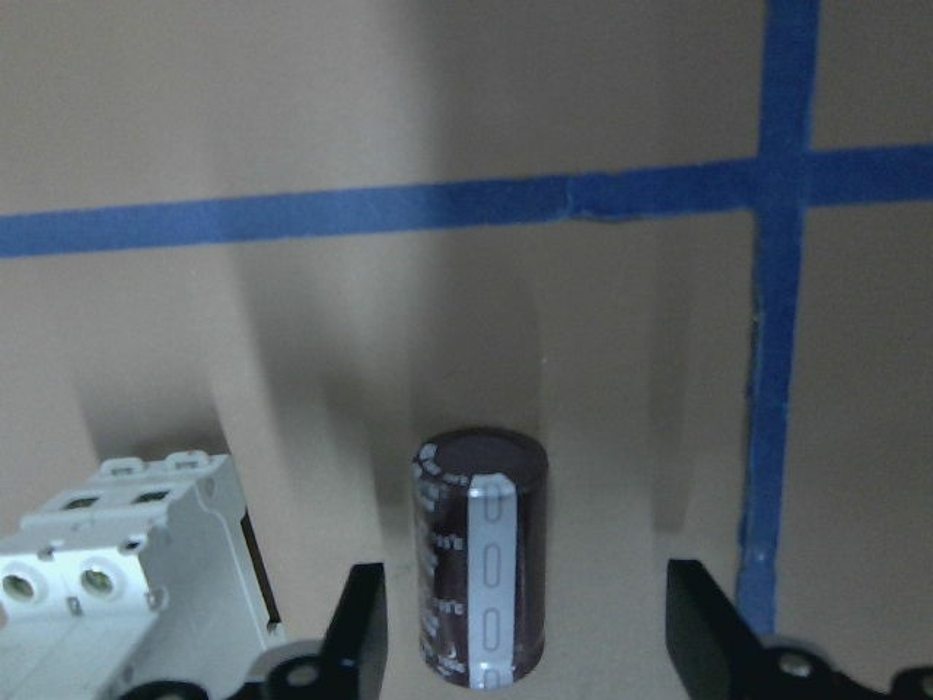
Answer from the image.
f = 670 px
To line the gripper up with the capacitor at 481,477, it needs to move 10mm left.
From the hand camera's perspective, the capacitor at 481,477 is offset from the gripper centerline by 35mm up.
